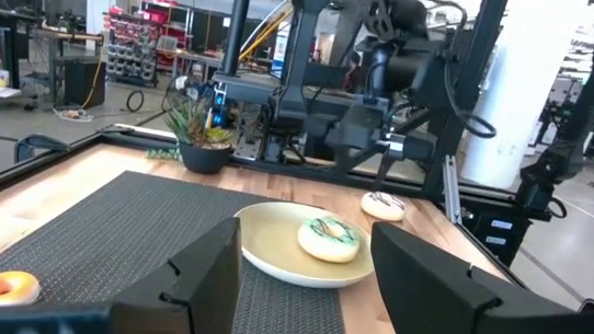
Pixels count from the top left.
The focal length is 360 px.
Question: Does the spot at (161, 252) sit beyond the 0.26 m mark from the camera? Return a boolean.
Answer: True

Question: Estimate the true distance between the spot at (167, 43) and the spot at (243, 277).
Answer: 4.051 m.

Question: Need to know the nearer one: the donut at (330, 239) or the spot at (88, 66).
Answer: The donut at (330, 239).

